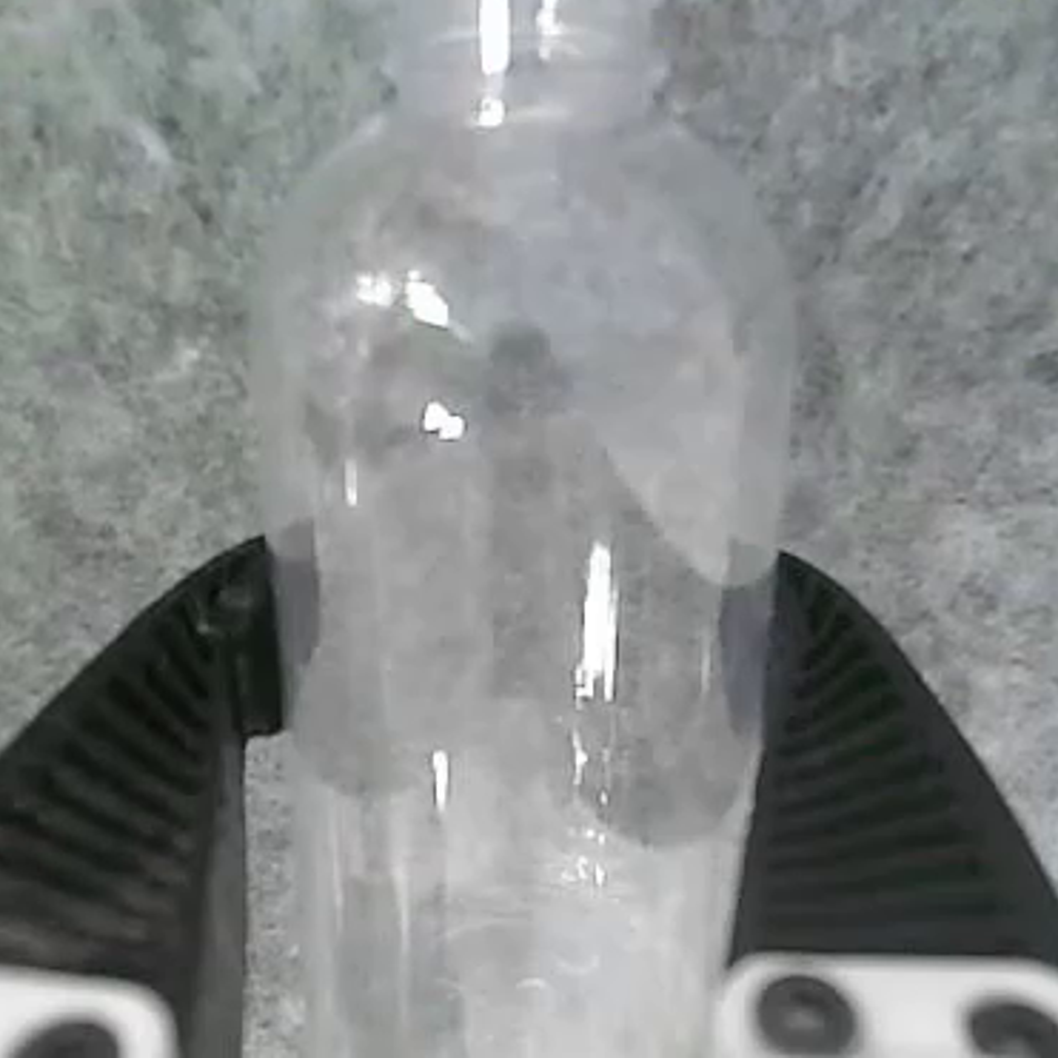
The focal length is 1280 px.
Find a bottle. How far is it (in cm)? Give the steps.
Location: (523, 323)
Opposite edges: (263, 471), (782, 471)
Size in pixels = 782 - 263 = 519 px
Physical size: about 5.4 cm
Depth = focal length * physical size / size in pixels = 1280 * 5.4 / 519 = 13.3 cm
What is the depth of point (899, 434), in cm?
14.0
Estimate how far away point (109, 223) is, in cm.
12.7
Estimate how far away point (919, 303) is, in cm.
13.4
